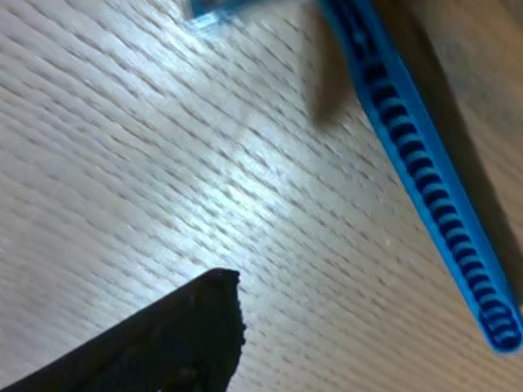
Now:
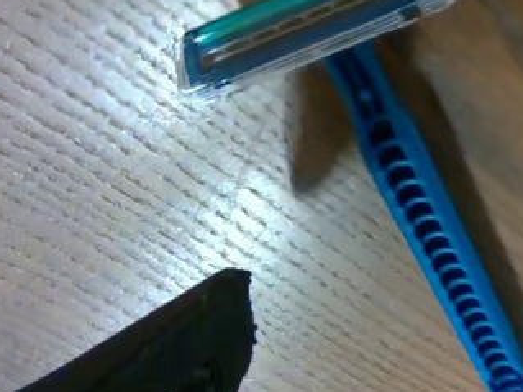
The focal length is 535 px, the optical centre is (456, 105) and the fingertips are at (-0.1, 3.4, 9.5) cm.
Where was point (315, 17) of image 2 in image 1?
out of view
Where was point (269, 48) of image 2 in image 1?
out of view
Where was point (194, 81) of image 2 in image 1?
[197, 16]
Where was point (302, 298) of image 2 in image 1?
[302, 236]
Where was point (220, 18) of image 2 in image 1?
out of view
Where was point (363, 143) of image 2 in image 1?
[358, 84]
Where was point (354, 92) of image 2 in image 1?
[349, 34]
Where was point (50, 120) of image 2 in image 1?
[61, 62]
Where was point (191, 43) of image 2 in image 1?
out of view
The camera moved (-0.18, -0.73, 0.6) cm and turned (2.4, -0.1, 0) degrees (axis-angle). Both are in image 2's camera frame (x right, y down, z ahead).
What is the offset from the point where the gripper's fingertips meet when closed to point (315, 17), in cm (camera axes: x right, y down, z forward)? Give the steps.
Match in image 1: out of view, so can't triangulate
Depth by eye ≈ 8.2 cm
Right of the camera = (x − centre x) × depth ÷ focal length = (315 − 456) × 8.2 ÷ 535 = -2.2 cm
Down from the camera = (y − centre y) × depth ÷ focal length = (17 − 105) × 8.2 ÷ 535 = -1.3 cm
Offset = (right, down, depth) − fingertips = (-2.2, -1.3, 8.2) − (-0.1, 3.4, 9.5) = (-2.1, -4.7, -1.3) cm
Between the fingers? no
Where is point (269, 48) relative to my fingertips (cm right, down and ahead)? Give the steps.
Match in image 1: out of view, so can't triangulate
Depth by eye ≈ 8.2 cm
Right of the camera = (x − centre x) × depth ÷ focal length = (269 − 456) × 8.2 ÷ 535 = -2.9 cm
Down from the camera = (y − centre y) × depth ÷ focal length = (48 − 105) × 8.2 ÷ 535 = -0.9 cm
Offset = (right, down, depth) − fingertips = (-2.9, -0.9, 8.2) − (-0.1, 3.4, 9.5) = (-2.8, -4.3, -1.3) cm
Between the fingers? no
